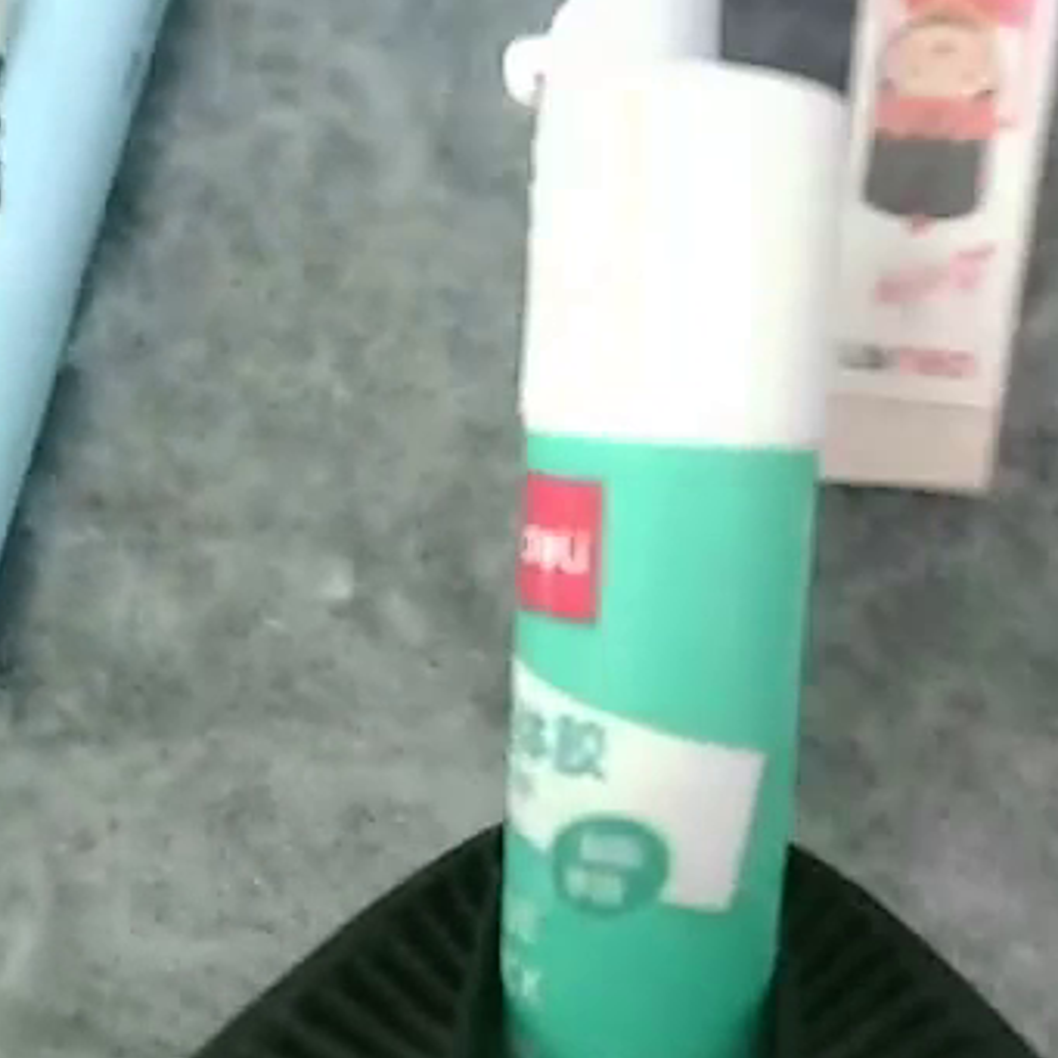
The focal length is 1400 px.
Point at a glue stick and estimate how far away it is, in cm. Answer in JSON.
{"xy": [659, 609], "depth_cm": 9.8}
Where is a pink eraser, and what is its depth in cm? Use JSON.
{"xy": [941, 184], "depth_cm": 11.8}
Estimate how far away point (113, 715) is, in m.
0.147
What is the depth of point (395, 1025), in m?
0.099
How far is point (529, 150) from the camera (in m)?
0.133
